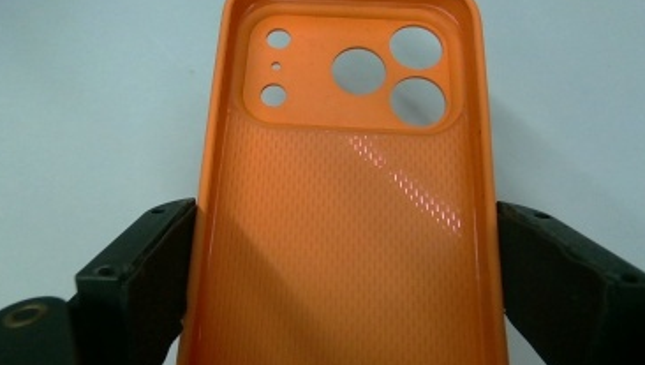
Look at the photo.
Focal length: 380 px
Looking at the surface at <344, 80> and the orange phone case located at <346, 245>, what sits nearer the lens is the orange phone case located at <346, 245>.
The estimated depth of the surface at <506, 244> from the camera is 0.084 metres.
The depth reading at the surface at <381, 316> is 0.084 metres.
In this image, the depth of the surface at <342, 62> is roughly 0.179 metres.
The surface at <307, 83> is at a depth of 0.100 metres.
